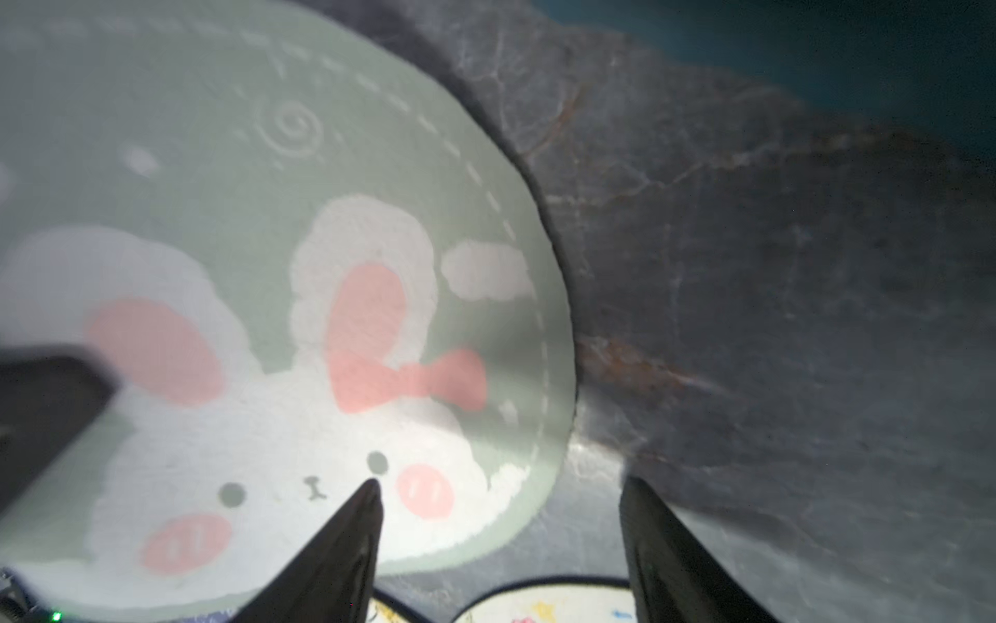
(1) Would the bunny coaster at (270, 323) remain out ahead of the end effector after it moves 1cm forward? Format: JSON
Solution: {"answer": true}
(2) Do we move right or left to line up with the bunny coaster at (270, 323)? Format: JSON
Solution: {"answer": "left"}
